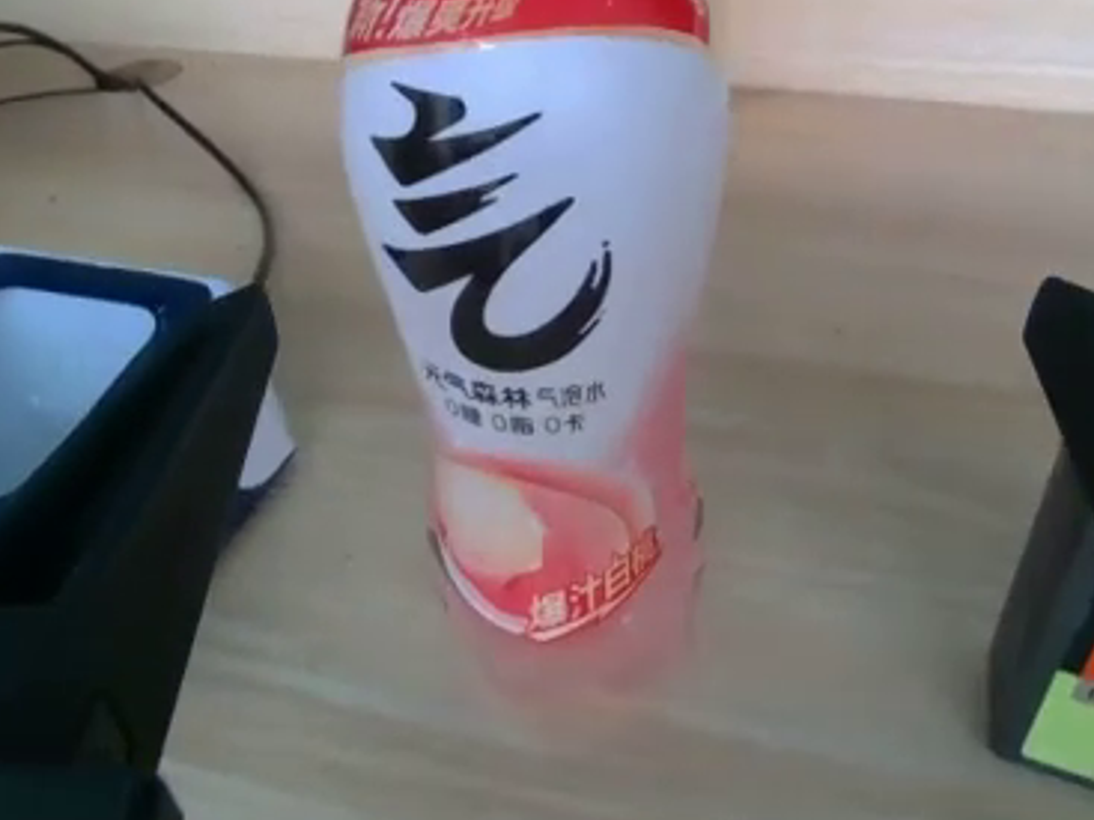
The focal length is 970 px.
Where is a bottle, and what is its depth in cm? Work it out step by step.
Location: (529, 263)
Opposite edges: (365, 229), (713, 229)
Span in the image = 713 − 365 = 348 px
Actual span ≈ 5.9 cm
Depth = focal length × actual span ÷ span in the image = 970 × 5.9 ÷ 348 = 16.4 cm
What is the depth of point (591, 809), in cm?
22.3
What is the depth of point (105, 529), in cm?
8.1
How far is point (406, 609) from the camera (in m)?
0.266
